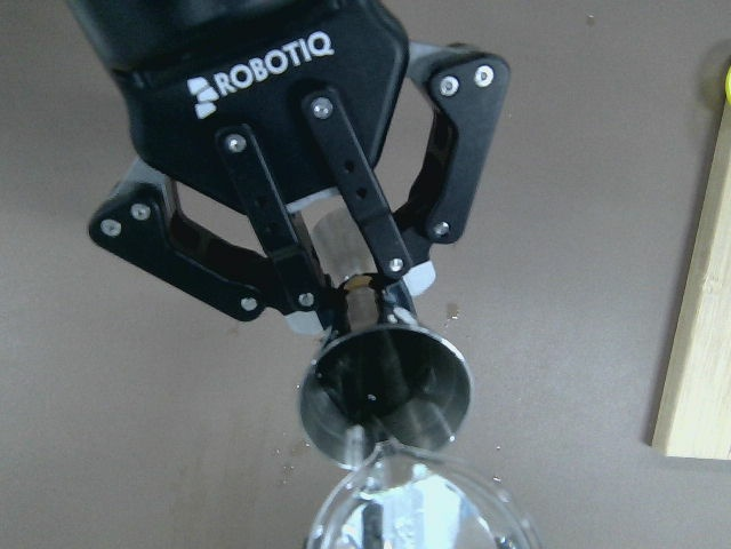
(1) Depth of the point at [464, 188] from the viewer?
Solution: about 0.159 m
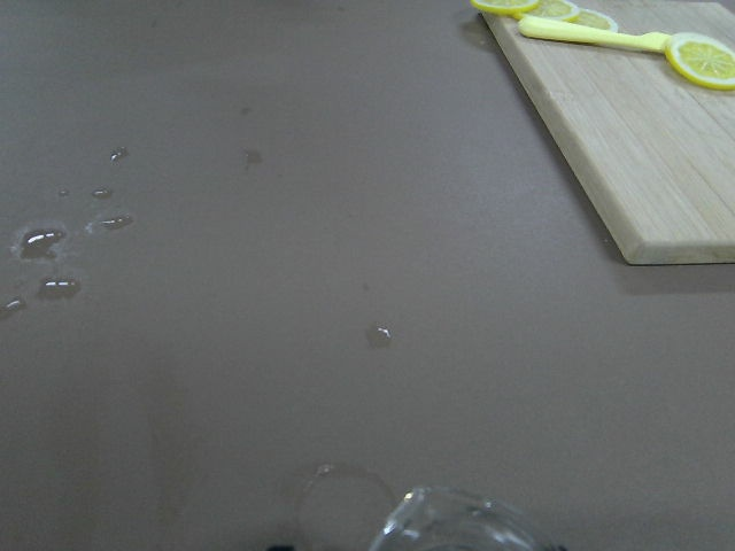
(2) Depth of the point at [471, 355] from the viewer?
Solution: about 0.233 m
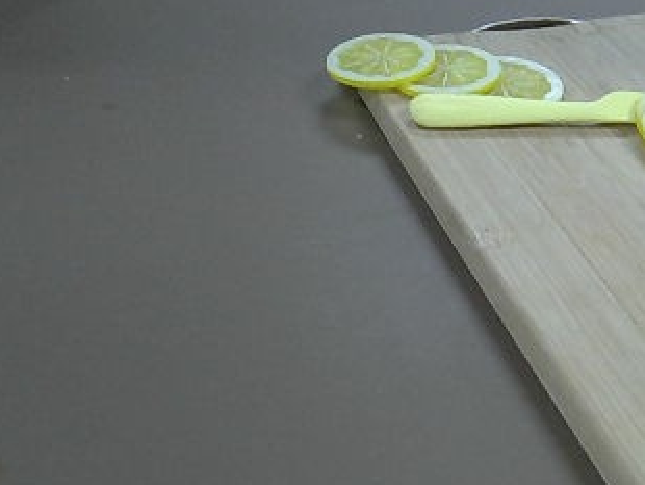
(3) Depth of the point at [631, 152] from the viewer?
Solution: about 0.458 m
